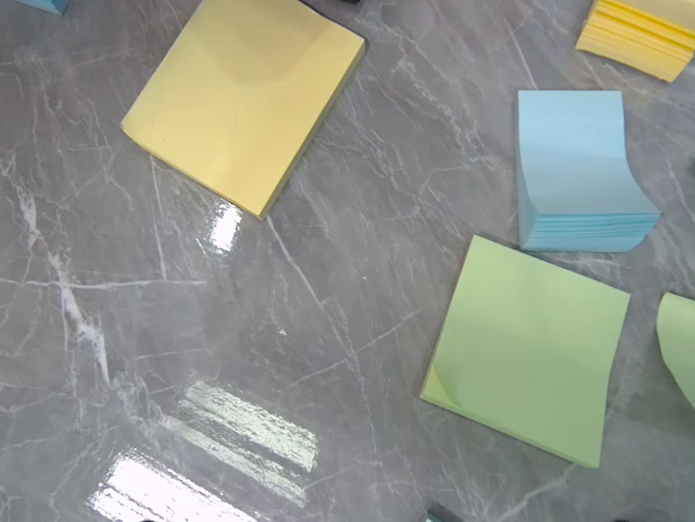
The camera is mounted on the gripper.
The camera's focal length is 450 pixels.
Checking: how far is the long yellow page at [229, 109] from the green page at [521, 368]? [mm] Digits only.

184

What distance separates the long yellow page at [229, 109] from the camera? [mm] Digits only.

229

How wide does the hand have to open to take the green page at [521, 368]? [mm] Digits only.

77

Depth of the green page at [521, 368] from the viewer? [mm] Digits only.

201

